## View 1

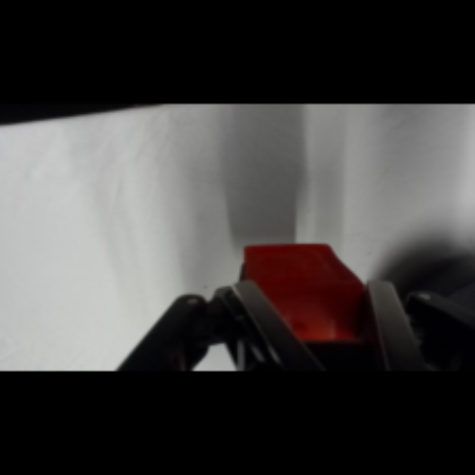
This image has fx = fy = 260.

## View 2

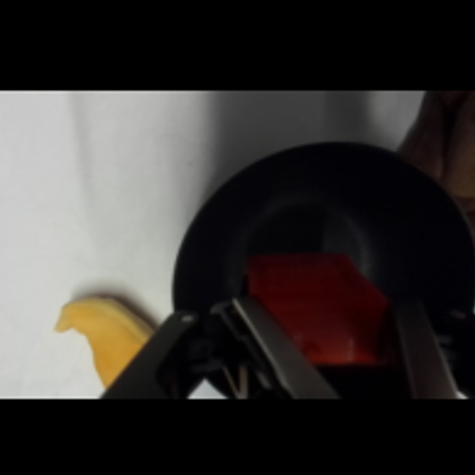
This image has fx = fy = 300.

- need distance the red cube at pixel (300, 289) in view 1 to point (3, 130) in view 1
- Approximately 27.6 cm.
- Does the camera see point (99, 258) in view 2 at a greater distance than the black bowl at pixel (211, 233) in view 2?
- Yes.
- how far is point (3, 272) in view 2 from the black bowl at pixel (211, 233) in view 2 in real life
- Somewhere around 17.6 cm.
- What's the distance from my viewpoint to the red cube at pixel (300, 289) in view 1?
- It's roughly 11.7 cm from the lens.
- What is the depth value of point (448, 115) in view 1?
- 20.9 cm, roughly.
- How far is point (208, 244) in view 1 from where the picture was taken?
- About 24.0 cm.
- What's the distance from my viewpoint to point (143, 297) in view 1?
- About 25.6 cm.
